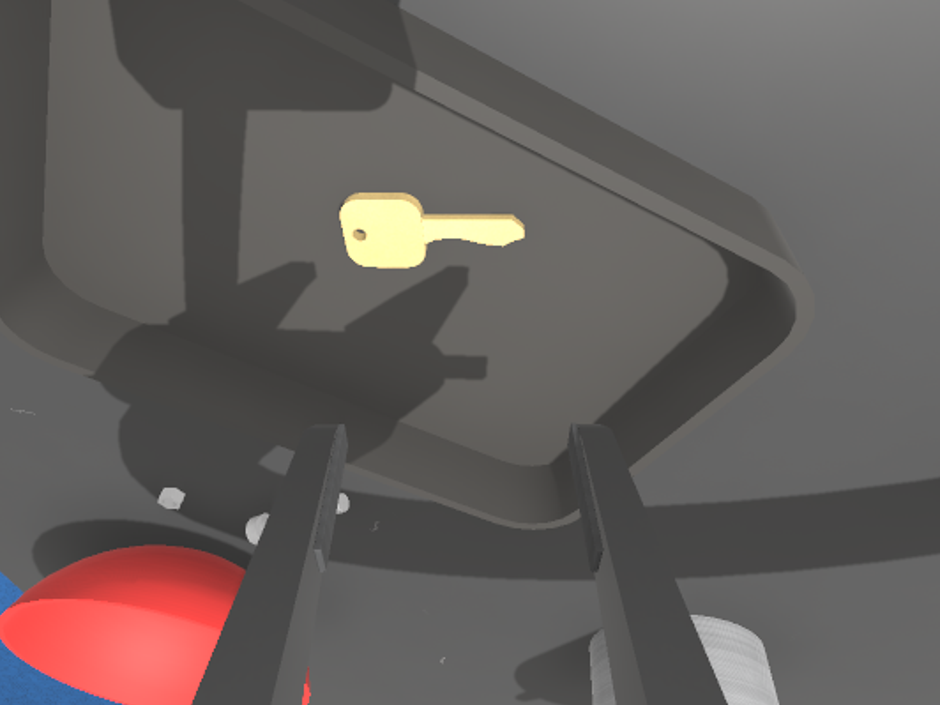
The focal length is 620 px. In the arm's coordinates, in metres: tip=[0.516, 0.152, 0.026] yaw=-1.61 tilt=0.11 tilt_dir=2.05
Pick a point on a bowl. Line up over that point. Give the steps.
Bowl: pixel (128, 638)
Spot straight below the gripper: (486, 190)
Gap right in the image ≈ -0.193 m
Gap up in the image ≈ -0.291 m
Image right, in the arm's axes = (cos(yaw), sin(yaw)) = (cos(-1.61), sin(-1.61)) = (-0.039, -0.999)
Image up, in the arm's axes = (-sin(yaw), cos(yaw)) = (0.999, -0.039)
Move = gap right × image right + gap up × image up = -0.193 × (-0.039, -0.999) + (-0.291) × (0.999, -0.039) = (-0.283, 0.204) m
New position = tip + move = (0.516, 0.152) + (-0.283, 0.204) = (0.233, 0.356) m
Length of the move = √((-0.283)² + 0.204²) = 0.349 m
Already lined up (within 0.02 m)? 0.349 ≥ 0.02, so no
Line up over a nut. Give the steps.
Nut: pixel (172, 499)
Spot straight below the gripper: (486, 190)
Gap right in the image ≈ -0.135 m
Gap up in the image ≈ -0.162 m
Image right, in the arm's axes = (cos(yaw), sin(yaw)) = (cos(-1.61), sin(-1.61)) = (-0.039, -0.999)
Image up, in the arm's axes = (-sin(yaw), cos(yaw)) = (0.999, -0.039)
Move = gap right × image right + gap up × image up = -0.135 × (-0.039, -0.999) + (-0.162) × (0.999, -0.039) = (-0.157, 0.141) m
New position = tip + move = (0.516, 0.152) + (-0.157, 0.141) = (0.359, 0.293) m
Length of the move = √((-0.157)² + 0.141²) = 0.211 m
Already lined up (within 0.02 m)? 0.211 ≥ 0.02, so no
